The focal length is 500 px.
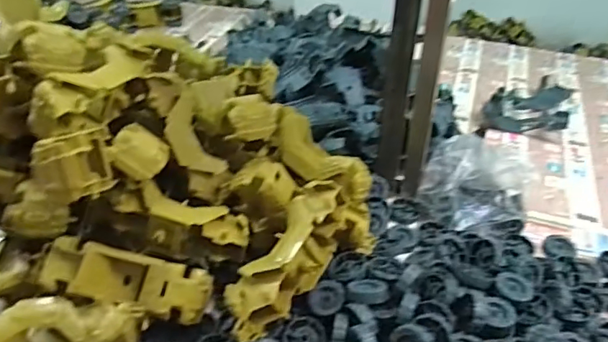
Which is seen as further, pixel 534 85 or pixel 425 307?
pixel 534 85

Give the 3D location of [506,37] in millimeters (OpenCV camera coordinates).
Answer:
(757, -501, 1877)

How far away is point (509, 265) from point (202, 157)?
360mm

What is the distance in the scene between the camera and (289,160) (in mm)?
609

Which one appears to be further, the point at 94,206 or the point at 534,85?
the point at 534,85

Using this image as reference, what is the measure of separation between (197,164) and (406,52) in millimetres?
269

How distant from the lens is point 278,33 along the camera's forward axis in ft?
3.02

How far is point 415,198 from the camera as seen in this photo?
2.179 feet

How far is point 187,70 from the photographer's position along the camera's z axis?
2.197ft

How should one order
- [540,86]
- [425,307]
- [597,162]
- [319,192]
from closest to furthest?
[425,307] < [319,192] < [597,162] < [540,86]

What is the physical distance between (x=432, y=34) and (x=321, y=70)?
0.815 ft

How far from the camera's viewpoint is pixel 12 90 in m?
0.50

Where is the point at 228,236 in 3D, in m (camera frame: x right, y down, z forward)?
(-0.080, 0.069, 0.534)

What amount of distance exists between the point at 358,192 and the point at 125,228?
0.26 meters

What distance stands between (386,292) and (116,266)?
282 mm

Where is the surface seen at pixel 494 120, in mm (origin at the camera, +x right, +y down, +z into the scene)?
(322, -86, 849)

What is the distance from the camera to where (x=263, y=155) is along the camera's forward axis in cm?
62.0

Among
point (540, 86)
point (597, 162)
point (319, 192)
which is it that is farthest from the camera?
point (540, 86)

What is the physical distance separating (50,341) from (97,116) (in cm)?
23.6

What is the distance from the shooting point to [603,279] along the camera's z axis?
0.58 metres

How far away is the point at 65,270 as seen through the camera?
0.51m

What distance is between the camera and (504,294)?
1.660 feet

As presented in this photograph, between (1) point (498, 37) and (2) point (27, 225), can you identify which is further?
(1) point (498, 37)
